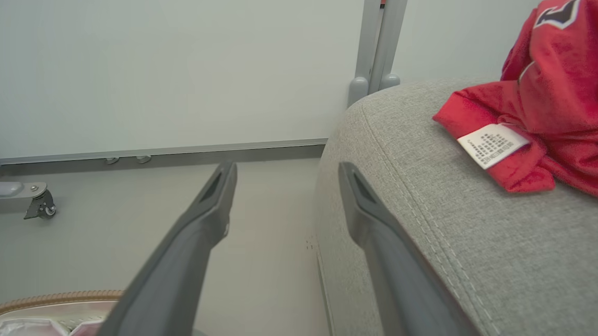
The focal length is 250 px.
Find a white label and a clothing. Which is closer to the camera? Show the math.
White label: pixel (493, 142), depth ~ 16.2 cm
Clothing: pixel (548, 97), depth ~ 13.4 cm
Comparison: 13.4 < 16.2
Closer: clothing
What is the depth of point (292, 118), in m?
0.620
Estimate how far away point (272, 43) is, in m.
0.511
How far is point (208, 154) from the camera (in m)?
0.778
